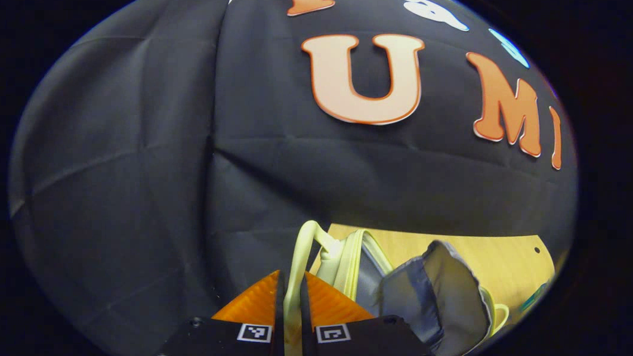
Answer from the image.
Measured from the camera, the spot at pixel (400, 195) is 56.8 cm away.
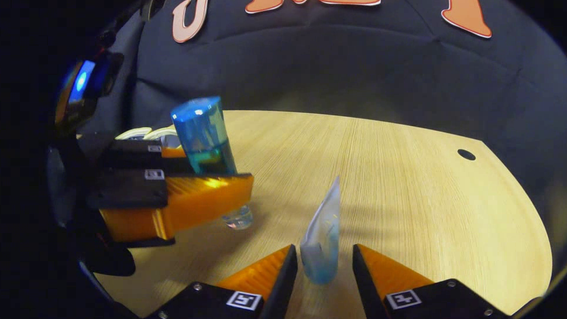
Measured from the camera, the spot at pixel (454, 130) is 37.8 cm away.
